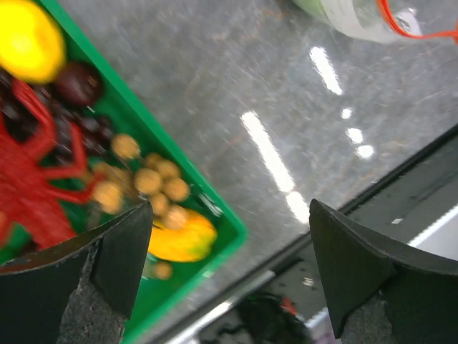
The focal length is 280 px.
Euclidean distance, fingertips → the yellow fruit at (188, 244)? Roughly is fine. Around 19 cm
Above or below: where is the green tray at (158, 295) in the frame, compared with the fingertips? Below
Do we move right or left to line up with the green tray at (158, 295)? Left
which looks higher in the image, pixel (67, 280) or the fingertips The fingertips
